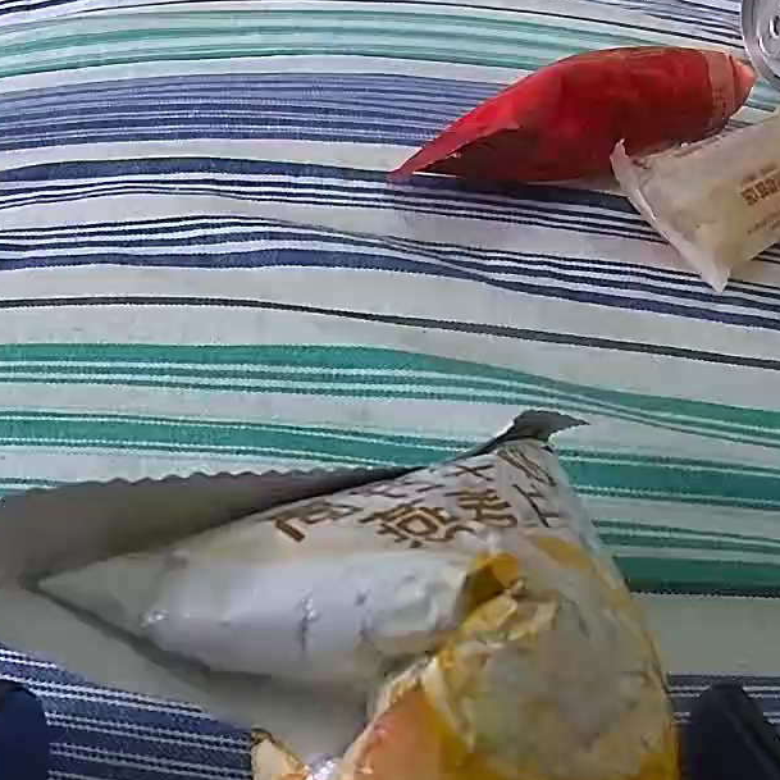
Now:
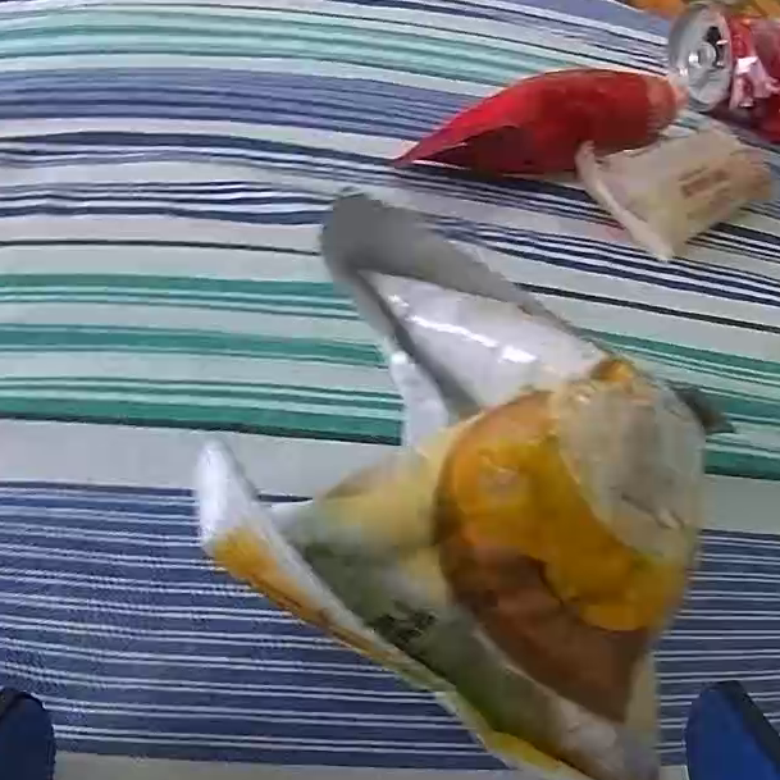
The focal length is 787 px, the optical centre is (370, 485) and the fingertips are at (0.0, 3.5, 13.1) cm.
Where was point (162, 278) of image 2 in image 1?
[91, 347]
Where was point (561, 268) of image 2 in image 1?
[585, 305]
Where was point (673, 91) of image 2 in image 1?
[741, 68]
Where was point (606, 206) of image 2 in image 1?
[649, 219]
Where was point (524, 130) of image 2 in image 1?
[536, 130]
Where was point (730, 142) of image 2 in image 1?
out of view
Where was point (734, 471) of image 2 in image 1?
out of view
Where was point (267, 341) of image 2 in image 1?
[195, 427]
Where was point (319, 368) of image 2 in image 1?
[253, 462]
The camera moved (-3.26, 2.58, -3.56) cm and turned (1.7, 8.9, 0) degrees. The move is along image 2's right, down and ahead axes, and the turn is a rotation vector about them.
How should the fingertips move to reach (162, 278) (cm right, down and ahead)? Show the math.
Same point in image 1: (91, 347)
Lens distortion: significant, but it mostly cancels in the depth
Corrected for the turn = (91, 347) rotated by (-1.7, -8.9, 0) degrees = (-54, 362)
Disparity in x = -54 - 162 = -216 px
Pixels from centre = -54 - 370 = -424 px
Depth = (focal length · move right - pixels from centre · move ahead) / disparity = (787 · (-3.26) - (-424) · (-3.56)) / (-216) = (-2565.62 - 1509.44) / (-216) = -4075.06 / (-216) = 18.9 cm
Right of the camera ≈ -5.3 cm
Down from the camera ≈ -5.2 cm
Offset = (right, down, depth) - fingertips = (-5.3, -5.2, 18.9) - (0.0, 3.5, 13.1) = (-5.3, -8.7, 5.8) cm
Would closing now pinch that exact spot? no
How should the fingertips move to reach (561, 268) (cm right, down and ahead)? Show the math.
Same point in image 1: (585, 305)
Lens distortion: small
Corrected for the turn = (585, 305) rotated by (-1.7, -8.9, 0) degrees = (457, 334)
Disparity in x = 457 - 561 = -104 px
Pixels from centre = 457 - 370 = 87 px
Depth = (focal length · move right - pixels from centre · move ahead) / disparity = (787 · (-3.26) - 87 · (-3.56)) / (-104) = (-2565.62 - (-309.72)) / (-104) = -2255.9 / (-104) = 21.7 cm
Right of the camera ≈ 5.5 cm
Down from the camera ≈ -6.3 cm
Offset = (right, down, depth) - fingertips = (5.5, -6.3, 21.7) - (0.0, 3.5, 13.1) = (5.5, -9.8, 8.6) cm
Would closing now pinch that exact spot? no
